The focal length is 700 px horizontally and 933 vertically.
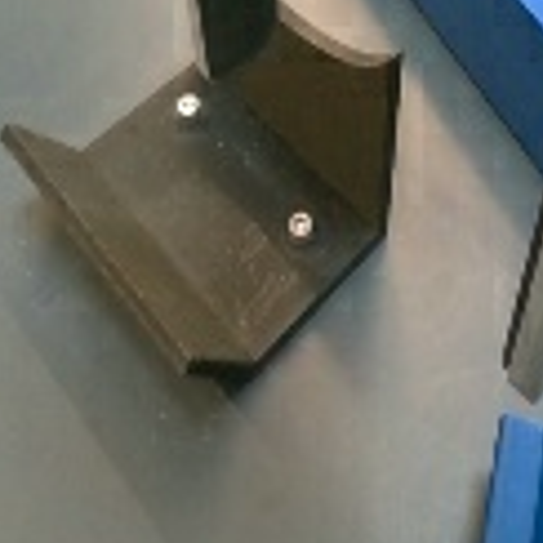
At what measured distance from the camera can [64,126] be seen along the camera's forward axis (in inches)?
13.44

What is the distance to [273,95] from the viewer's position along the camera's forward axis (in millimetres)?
310

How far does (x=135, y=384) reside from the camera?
27.3cm

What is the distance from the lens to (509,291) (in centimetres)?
27.9

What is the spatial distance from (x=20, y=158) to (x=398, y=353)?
6.27 inches

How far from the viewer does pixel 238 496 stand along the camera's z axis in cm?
24.8

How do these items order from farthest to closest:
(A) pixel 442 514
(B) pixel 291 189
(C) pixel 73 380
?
(B) pixel 291 189
(C) pixel 73 380
(A) pixel 442 514

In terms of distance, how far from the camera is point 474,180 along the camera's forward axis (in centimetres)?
31.1

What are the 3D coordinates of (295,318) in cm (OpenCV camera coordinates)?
(1.0, 1.4, 27.4)

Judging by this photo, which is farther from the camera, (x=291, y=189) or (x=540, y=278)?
(x=291, y=189)

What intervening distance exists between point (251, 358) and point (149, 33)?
167 millimetres

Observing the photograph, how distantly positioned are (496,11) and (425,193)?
0.070 metres

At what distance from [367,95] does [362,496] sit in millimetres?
110

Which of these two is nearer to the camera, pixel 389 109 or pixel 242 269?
pixel 389 109

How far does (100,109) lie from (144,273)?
4.24 inches

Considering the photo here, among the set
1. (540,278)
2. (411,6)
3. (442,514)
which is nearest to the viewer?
(540,278)

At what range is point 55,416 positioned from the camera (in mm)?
269

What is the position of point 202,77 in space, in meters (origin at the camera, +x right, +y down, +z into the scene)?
(-0.032, -0.070, 0.341)

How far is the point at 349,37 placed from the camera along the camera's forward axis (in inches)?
14.25

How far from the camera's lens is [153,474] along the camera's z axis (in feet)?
0.836

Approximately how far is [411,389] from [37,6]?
0.841 feet

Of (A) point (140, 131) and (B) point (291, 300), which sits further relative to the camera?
(A) point (140, 131)

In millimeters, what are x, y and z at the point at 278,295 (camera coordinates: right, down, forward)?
(3, 8, 280)
